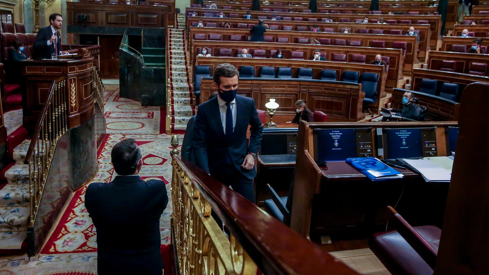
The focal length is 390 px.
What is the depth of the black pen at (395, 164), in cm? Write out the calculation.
Edges: (380, 159), (406, 166)
Actual span across the line of sight ≈ 19.5 cm
Span in the image = √((406 − 380)² + (166 − 159)²) = 27 px
Depth = focal length × actual span ÷ span in the image = 390 × 19.5 ÷ 27 = 281.7 cm
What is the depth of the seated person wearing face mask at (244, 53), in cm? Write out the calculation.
Edges: (236, 56), (252, 56)
Actual span across the line of sight ≈ 34.8 cm
Span in the image = 252 − 236 = 16 px
Depth = focal length × actual span ÷ span in the image = 390 × 34.8 ÷ 16 = 848.2 cm
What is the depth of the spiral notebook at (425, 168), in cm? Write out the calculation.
Edges: (405, 158), (448, 181)
Actual span across the line of sight ≈ 33.1 cm
Span in the image = √((448 − 405)² + (181 − 158)²) = 49 px
Depth = focal length × actual span ÷ span in the image = 390 × 33.1 ÷ 49 = 263.4 cm
